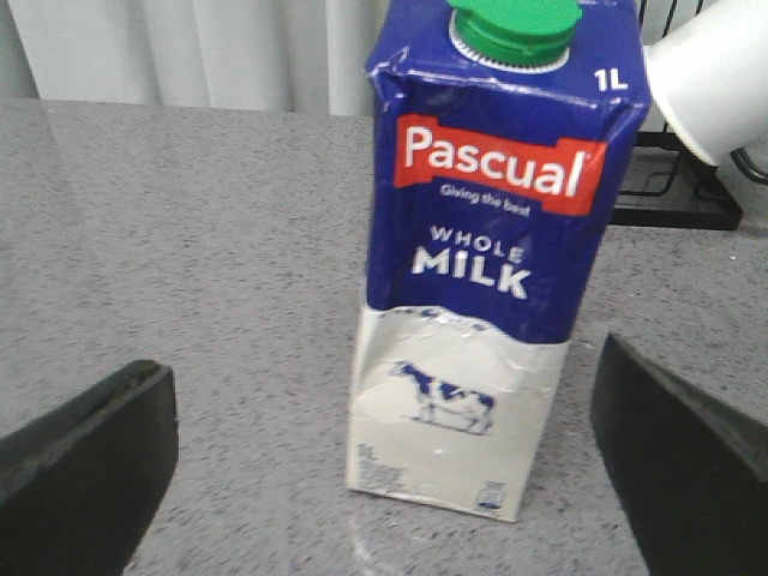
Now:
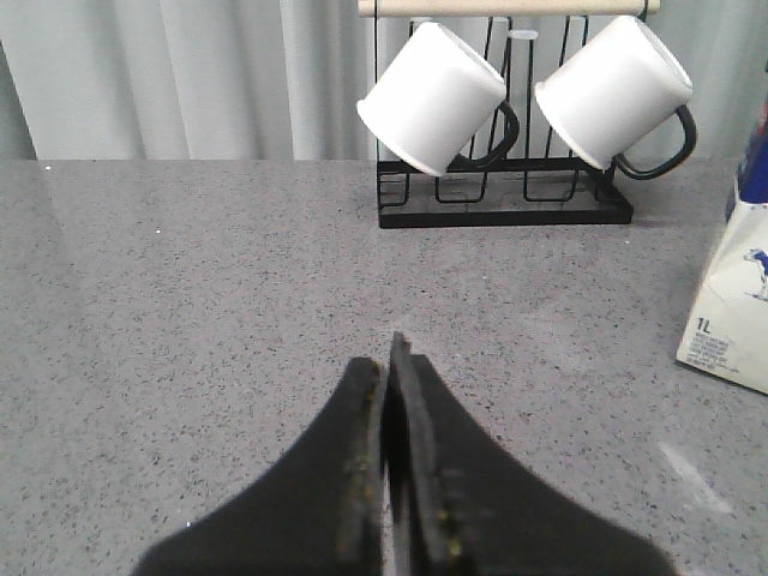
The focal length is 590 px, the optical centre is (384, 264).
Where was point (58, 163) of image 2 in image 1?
[62, 103]
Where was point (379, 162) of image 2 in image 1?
hidden
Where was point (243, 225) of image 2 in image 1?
[267, 204]
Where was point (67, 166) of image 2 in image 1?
[73, 111]
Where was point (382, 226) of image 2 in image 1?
hidden
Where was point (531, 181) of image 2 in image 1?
hidden
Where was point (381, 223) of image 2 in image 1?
hidden
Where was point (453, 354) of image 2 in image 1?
hidden
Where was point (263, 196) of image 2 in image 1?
[292, 165]
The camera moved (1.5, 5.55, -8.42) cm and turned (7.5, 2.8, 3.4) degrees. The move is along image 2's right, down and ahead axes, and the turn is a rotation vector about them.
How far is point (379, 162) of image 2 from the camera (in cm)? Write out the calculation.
Match in image 1: hidden, so can't triangulate
Depth by eye ~ 63.3 cm
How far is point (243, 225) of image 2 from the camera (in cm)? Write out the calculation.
Match in image 1: (267, 204)
Lens distortion: small
Corrected for the turn = (267, 204) rotated by (-7.5, -2.8, -3.4) degrees = (236, 289)
Disparity in y = 289 - 225 = 64 px
Pixels from centre = 289 - 264 = 25 px
Depth = (focal length * move down - pixels from centre * move ahead) / disparity = (590 * 5.55 - 25 * (-8.42)) / 64 = (3274.5 - (-210.5)) / 64 = 3485 / 64 = 54.5 cm
